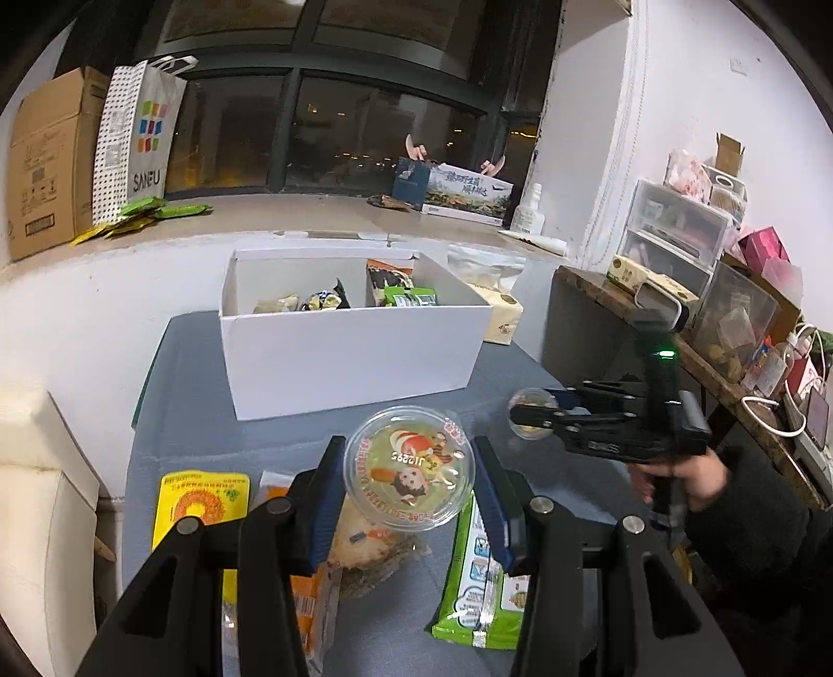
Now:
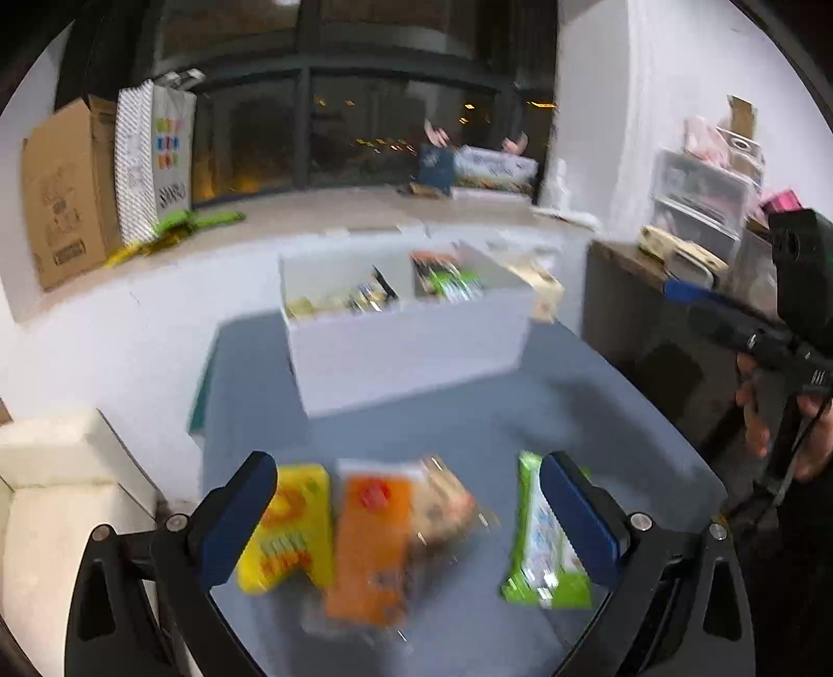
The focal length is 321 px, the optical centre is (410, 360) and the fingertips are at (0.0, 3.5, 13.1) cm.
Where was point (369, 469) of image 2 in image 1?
[290, 480]
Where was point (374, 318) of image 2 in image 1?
[313, 319]
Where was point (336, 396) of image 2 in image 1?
[269, 400]
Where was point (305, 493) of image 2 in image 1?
[224, 501]
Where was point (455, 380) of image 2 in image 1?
[399, 396]
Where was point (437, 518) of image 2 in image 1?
[359, 540]
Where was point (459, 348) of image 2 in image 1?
[404, 361]
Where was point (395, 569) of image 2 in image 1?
[310, 593]
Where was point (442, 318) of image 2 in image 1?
[388, 327]
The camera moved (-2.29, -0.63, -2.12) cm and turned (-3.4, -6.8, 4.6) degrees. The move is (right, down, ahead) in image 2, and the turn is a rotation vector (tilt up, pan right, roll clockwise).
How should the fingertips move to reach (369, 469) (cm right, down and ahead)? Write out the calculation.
Same point in image 1: (290, 480)
Lens distortion: too large to triangulate
Estimated depth ≈ 26.6 cm
Right of the camera ≈ -3.6 cm
Down from the camera ≈ 9.4 cm
From the fingertips = (right, down, depth) − fingertips = (-3.6, 9.4, 26.6) − (0.0, 3.5, 13.1) = (-3.6, 5.9, 13.5) cm
Is that point where the fingertips would close? no
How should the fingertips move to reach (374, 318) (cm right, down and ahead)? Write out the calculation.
Same point in image 1: (313, 319)
Lens distortion: too large to triangulate
Estimated depth ≈ 29.0 cm
Right of the camera = (x − centre x) × depth / focal length = (374 − 410) × 29.0 / 321 = -3.3 cm
Down from the camera = (y − centre y) × depth / focal length = (318 − 360) × 29.0 / 321 = -3.8 cm
From the fingertips = (right, down, depth) − fingertips = (-3.3, -3.8, 29.0) − (0.0, 3.5, 13.1) = (-3.3, -7.3, 15.9) cm
Is that point where the fingertips would close? no
